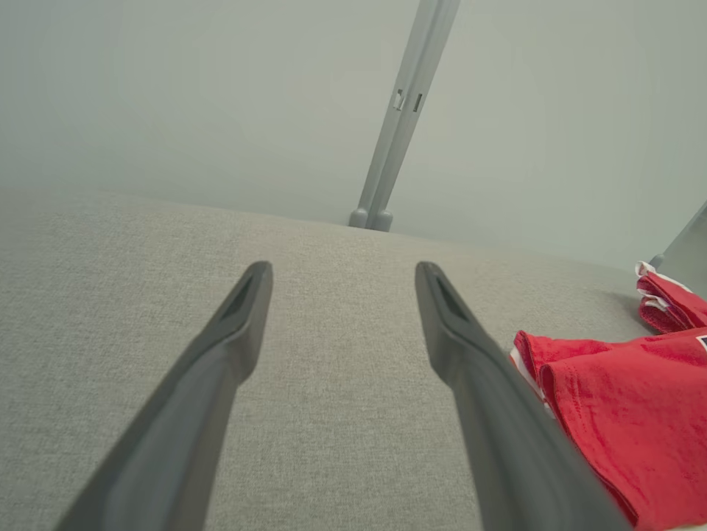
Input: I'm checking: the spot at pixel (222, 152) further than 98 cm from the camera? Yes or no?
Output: No.
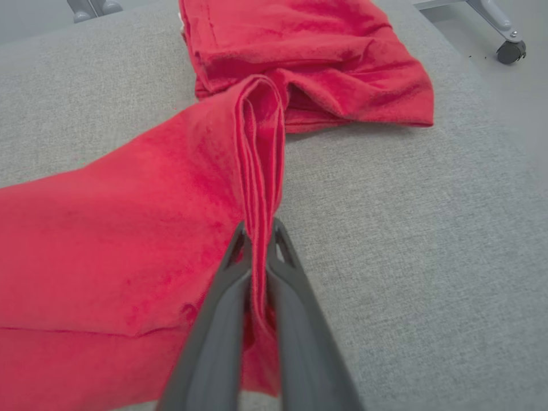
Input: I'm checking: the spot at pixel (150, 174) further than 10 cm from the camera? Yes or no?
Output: Yes.
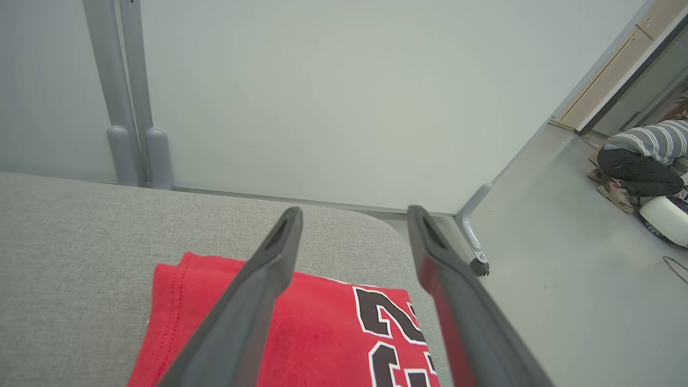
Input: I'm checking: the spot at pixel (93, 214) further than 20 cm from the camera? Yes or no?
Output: Yes.
